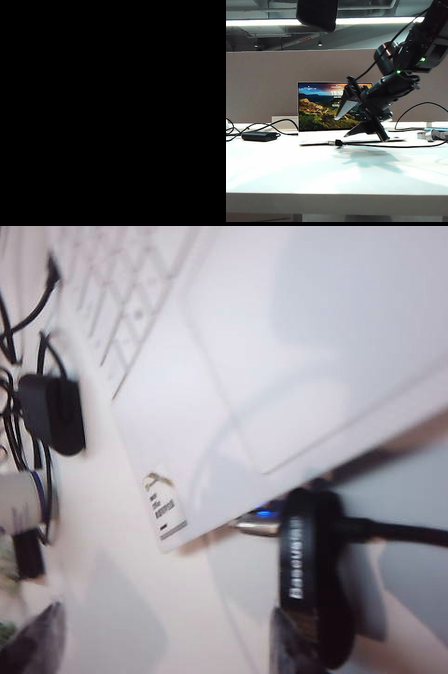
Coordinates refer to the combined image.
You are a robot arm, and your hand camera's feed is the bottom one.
If the jaws kept going straight ahead, would they pass within 2.3 cm of the charger plug at [313, 581]? Write 1 for yes and 0 for no.
0
find the forward offset of the charger plug at [313, 581] from the fingertips along the tool axis
1.5 cm.
